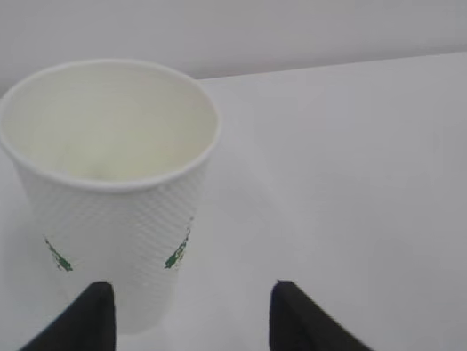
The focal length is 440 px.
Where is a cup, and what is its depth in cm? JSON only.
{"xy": [108, 187], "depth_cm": 13.5}
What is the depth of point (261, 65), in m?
0.479
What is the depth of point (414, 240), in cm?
28.8
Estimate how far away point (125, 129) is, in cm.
21.8
